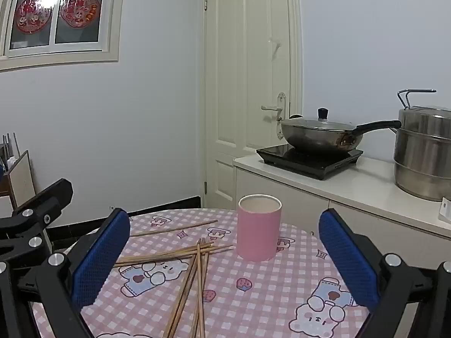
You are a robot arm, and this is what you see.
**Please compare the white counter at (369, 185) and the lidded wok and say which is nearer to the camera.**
The white counter

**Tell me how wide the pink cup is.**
3.1 inches

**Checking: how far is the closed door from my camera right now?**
55.9 inches

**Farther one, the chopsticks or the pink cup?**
The pink cup

